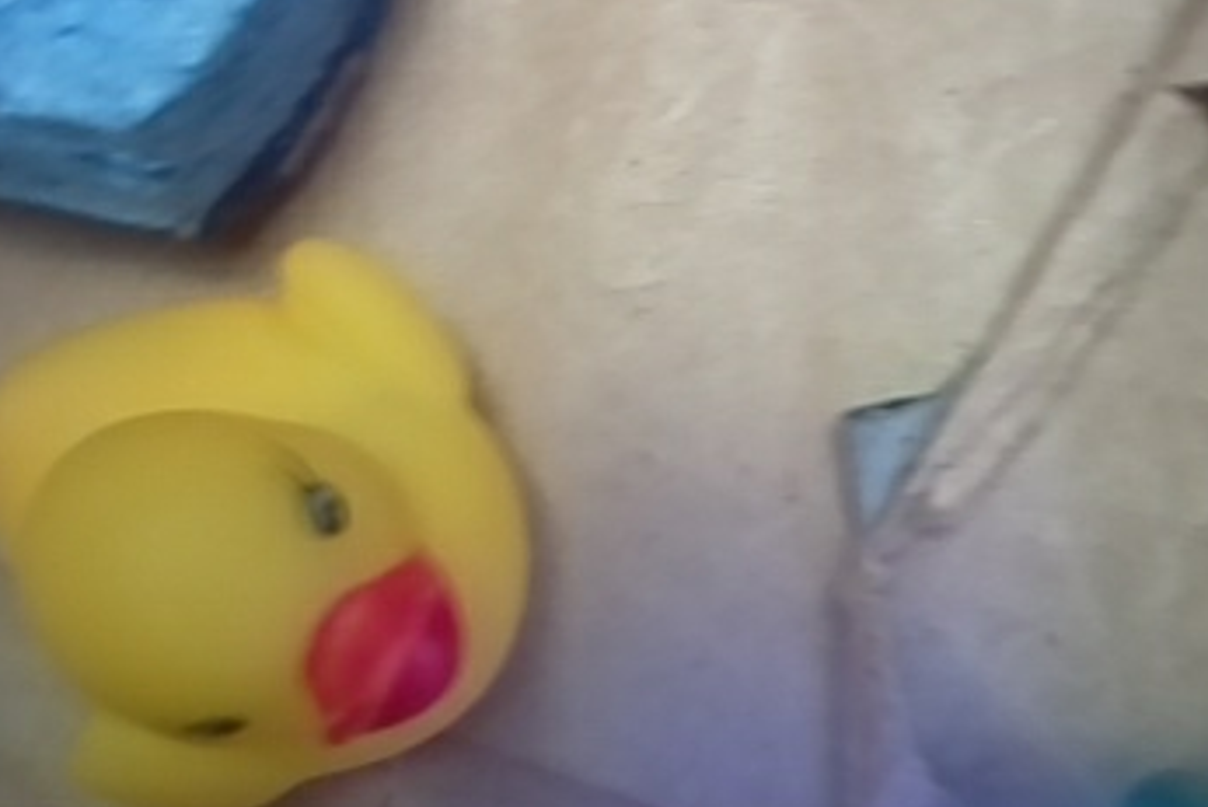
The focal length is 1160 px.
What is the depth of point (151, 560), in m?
0.062
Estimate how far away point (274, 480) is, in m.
0.065
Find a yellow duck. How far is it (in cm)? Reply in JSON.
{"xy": [253, 501], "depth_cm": 6.4}
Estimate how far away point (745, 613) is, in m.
0.079
